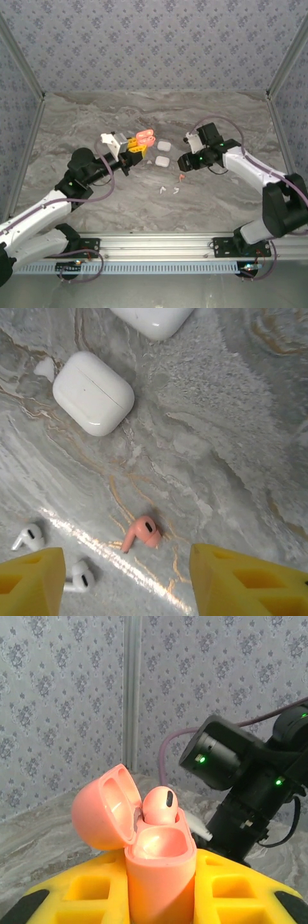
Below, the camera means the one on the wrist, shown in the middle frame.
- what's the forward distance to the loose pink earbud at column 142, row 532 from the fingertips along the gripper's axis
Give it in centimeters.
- around 5.9 centimeters
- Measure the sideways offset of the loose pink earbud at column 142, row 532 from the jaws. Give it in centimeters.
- right 1.1 centimeters
